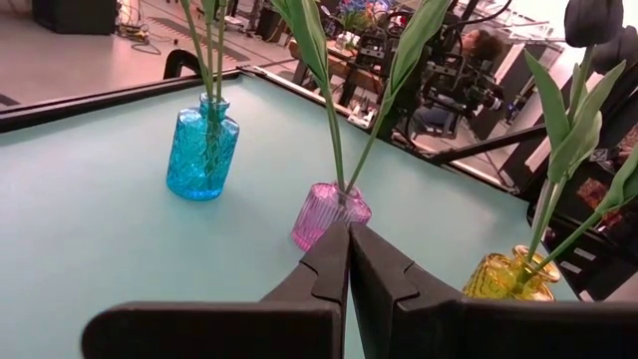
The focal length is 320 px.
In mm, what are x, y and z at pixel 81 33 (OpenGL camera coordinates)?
(-2238, 1388, -2982)

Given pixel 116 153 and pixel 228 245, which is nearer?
pixel 228 245

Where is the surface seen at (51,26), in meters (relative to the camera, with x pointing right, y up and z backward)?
(-2.372, 1.369, -2.814)

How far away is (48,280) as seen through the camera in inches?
9.23

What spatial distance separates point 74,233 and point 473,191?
2.289ft

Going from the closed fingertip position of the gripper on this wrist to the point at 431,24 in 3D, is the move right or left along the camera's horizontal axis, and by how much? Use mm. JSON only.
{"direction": "right", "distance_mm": 78}

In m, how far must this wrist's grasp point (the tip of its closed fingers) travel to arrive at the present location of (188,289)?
0.212

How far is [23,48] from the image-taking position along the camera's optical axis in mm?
2410

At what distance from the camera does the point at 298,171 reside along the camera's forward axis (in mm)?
503

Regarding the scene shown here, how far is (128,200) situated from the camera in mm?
323

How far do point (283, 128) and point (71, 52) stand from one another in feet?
9.908

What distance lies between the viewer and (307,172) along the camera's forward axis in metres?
0.511

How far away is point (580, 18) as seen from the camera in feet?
0.787

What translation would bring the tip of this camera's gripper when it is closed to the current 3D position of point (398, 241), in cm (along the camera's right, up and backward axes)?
(9.6, -6.3, -33.4)

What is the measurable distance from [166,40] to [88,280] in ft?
13.934

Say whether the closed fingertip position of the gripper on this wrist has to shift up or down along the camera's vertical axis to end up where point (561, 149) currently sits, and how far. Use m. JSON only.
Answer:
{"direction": "up", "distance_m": 0.047}

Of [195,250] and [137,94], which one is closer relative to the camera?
[195,250]

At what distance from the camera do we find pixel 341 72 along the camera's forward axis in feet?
5.822

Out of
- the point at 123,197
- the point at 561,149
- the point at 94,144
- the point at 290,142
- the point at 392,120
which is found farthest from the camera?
the point at 392,120

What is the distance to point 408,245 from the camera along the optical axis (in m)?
0.446

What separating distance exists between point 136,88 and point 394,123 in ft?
1.708

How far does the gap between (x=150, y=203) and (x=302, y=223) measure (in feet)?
0.522

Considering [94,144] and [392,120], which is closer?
[94,144]

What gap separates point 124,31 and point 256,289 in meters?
4.166

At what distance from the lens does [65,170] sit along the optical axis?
0.325 meters

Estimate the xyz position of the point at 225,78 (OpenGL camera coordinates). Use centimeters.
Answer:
(-21.4, 23.3, -72.3)

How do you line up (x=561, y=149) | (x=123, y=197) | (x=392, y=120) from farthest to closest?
(x=392, y=120) → (x=123, y=197) → (x=561, y=149)
